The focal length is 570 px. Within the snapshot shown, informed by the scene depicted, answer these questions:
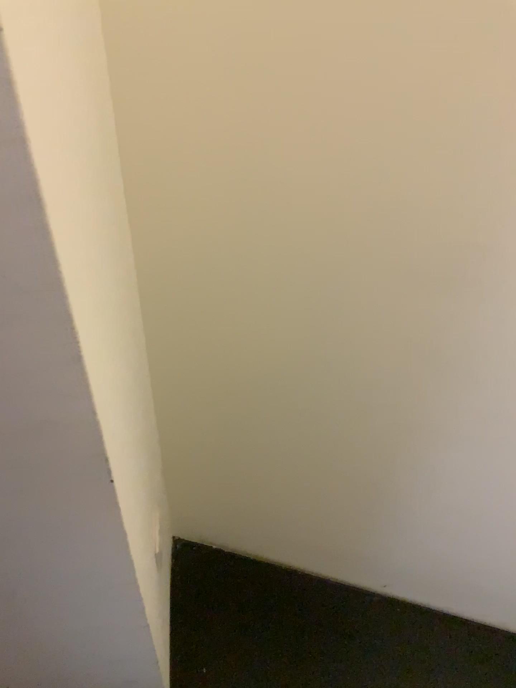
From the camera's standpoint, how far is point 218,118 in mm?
704

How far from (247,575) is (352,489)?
0.46 meters

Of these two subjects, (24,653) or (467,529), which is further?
(467,529)

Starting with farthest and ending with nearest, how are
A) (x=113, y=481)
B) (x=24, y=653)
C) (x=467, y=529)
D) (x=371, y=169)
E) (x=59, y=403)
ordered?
(x=467, y=529), (x=24, y=653), (x=371, y=169), (x=113, y=481), (x=59, y=403)

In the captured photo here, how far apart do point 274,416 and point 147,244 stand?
40 centimetres

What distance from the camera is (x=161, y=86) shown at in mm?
697

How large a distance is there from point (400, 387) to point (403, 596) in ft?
2.39

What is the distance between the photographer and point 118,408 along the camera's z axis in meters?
0.71

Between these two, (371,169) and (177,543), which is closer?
(371,169)

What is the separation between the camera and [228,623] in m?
1.35

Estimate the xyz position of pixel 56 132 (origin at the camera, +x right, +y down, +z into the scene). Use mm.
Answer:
(-147, -150, 421)

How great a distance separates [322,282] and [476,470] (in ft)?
1.52

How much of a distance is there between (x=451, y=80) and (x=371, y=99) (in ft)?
0.28

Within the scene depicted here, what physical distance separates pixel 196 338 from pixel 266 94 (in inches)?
17.4

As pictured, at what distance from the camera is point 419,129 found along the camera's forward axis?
64 cm

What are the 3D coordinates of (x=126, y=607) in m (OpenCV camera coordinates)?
(-0.20, 0.40, 0.86)

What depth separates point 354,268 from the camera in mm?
799

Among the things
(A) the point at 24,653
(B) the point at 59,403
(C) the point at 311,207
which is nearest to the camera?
(B) the point at 59,403

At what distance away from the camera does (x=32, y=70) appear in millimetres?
352

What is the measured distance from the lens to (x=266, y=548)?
1.43 metres

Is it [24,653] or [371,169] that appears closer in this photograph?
[371,169]

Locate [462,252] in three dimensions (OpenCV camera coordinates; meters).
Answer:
(0.26, -0.11, 0.73)

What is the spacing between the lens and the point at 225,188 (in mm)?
770
